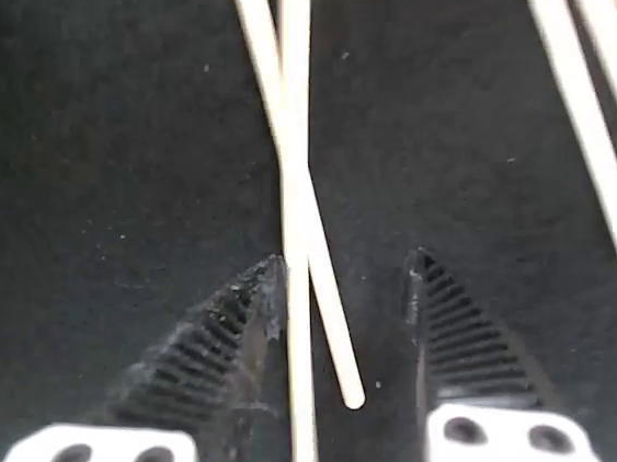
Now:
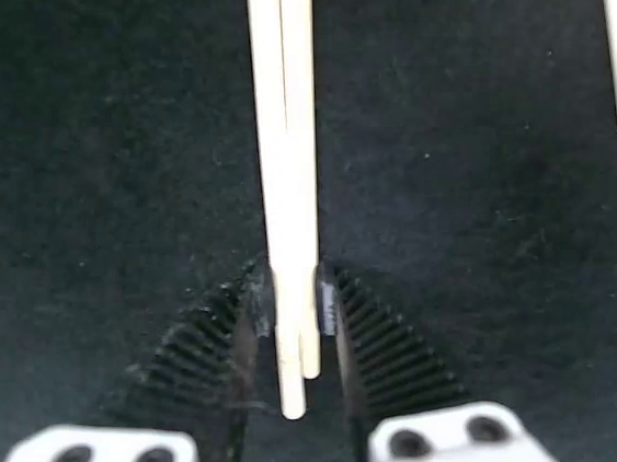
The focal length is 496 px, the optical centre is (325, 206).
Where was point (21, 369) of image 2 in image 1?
hidden
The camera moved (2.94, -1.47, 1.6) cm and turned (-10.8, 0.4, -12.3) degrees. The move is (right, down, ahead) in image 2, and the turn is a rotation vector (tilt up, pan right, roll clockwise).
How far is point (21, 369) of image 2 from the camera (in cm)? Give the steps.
In image 1: hidden, so can't triangulate
Depth by eye ≈ 12.8 cm
